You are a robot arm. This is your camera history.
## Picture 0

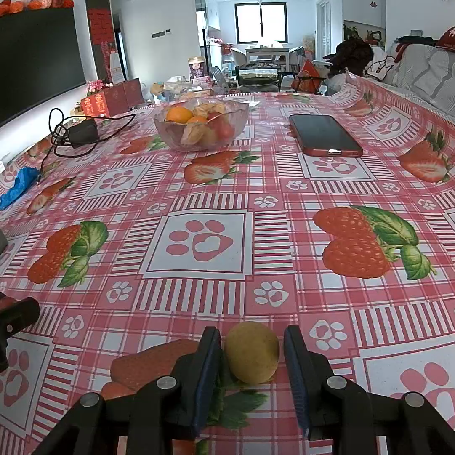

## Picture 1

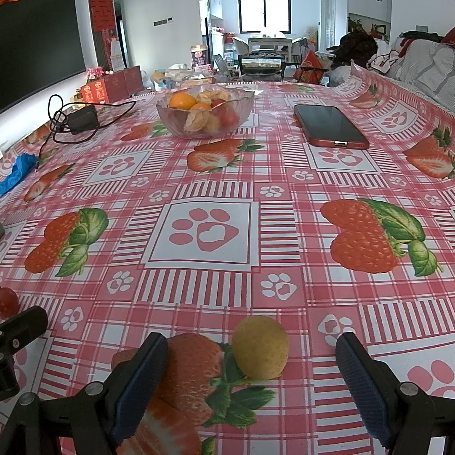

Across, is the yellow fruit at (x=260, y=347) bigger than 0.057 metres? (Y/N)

N

